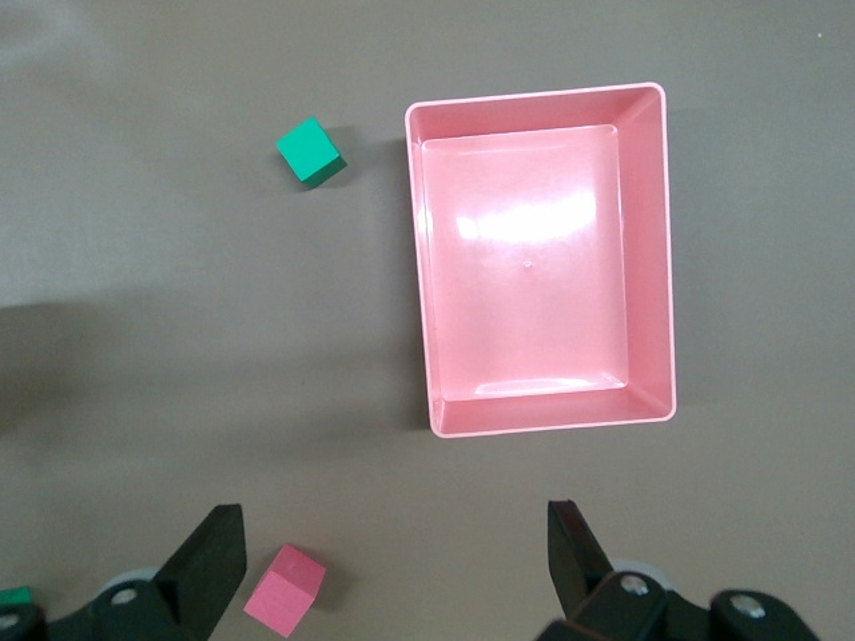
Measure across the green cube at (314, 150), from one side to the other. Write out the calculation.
Real size ≈ 4.8 cm
Opposite edges: (291, 166), (330, 140)
Apparent size = sqrt((330 - 291)^2 + (166 - 140)^2) = 47 px
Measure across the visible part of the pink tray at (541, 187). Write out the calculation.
Real size ≈ 32.4 cm
Opposite edges: (534, 94), (561, 427)
Apparent size = sqrt((561 - 534)^2 + (427 - 94)^2) = 334 px
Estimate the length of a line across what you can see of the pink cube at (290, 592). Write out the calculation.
Real size ≈ 6.1 cm
Opposite edges: (263, 575), (309, 605)
Apparent size = sqrt((309 - 263)^2 + (605 - 575)^2) = 55 px
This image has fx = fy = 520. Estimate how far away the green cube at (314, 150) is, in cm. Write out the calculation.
Distance = focal length * real size / apparent size = 520 * 4.8 / 47 = 53.1 cm
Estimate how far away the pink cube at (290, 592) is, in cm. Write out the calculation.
Distance = focal length * real size / apparent size = 520 * 6.1 / 55 = 57.7 cm
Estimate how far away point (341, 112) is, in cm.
56.6
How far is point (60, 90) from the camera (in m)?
0.569
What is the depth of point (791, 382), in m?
0.591
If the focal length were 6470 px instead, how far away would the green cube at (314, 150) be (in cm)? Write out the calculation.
Distance = focal length * real size / apparent size = 6470 * 4.8 / 47 = 660.8 cm
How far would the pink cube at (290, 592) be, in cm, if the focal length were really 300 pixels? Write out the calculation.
Distance = focal length * real size / apparent size = 300 * 6.1 / 55 = 33.3 cm
